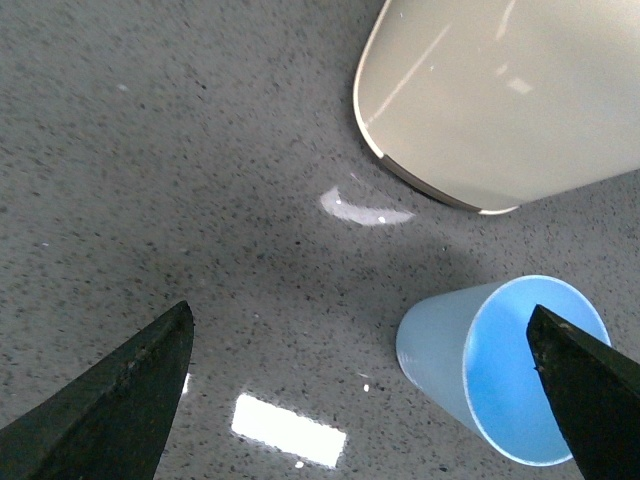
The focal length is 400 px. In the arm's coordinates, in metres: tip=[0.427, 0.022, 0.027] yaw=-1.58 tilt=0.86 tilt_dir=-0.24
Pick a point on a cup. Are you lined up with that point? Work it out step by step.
Cup: pixel (463, 350)
Where the gripper would land if lowered straight down: (273, 345)
Offset right in the picture ≈ 0.065 m
Offset up in the picture ≈ -0.004 m
Picture right, in the arm's axes = (cos(yaw), sin(yaw)) = (cos(-1.58), sin(-1.58)) = (-0.009, -1.000)
Picture up, in the arm's axes = (-sin(yaw), cos(yaw)) = (1.000, -0.009)
Move = offset right × picture right + offset up × picture up = 0.065 × (-0.009, -1.000) + (-0.004) × (1.000, -0.009) = (-0.005, -0.065) m
New position = tip + move = (0.427, 0.022) + (-0.005, -0.065) = (0.422, -0.043) m
Distance to move = √((-0.005)² + (-0.065)²) = 0.065 m
Lined up (within 0.02 m)? 0.065 ≥ 0.02, so no
